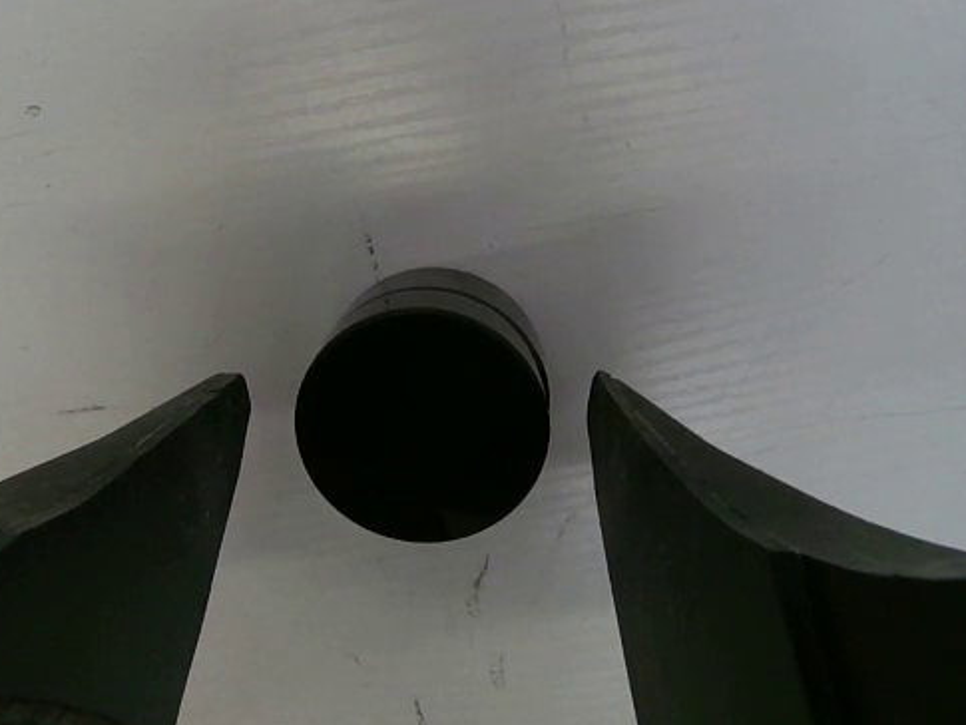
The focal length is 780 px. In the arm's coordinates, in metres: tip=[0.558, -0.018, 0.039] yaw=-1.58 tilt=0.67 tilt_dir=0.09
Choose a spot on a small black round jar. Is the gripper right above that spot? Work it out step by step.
Small black round jar: at (421, 429)
Where the gripper would land: (415, 397)
Gap right in the image ≈ 0.003 m
Gap up in the image ≈ -0.003 m
Image right, in the arm's axes = (cos(yaw), sin(yaw)) = (cos(-1.58), sin(-1.58)) = (-0.009, -1.000)
Image up, in the arm's axes = (-sin(yaw), cos(yaw)) = (1.000, -0.009)
Move = gap right × image right + gap up × image up = 0.003 × (-0.009, -1.000) + (-0.003) × (1.000, -0.009) = (-0.003, -0.003) m
Target = tip + move = (0.558, -0.018) + (-0.003, -0.003) = (0.555, -0.021) m
Length of the move = √((-0.003)² + (-0.003)²) = 0.004 m
Lined up (within 0.02 m)? 0.004 < 0.02, so yes
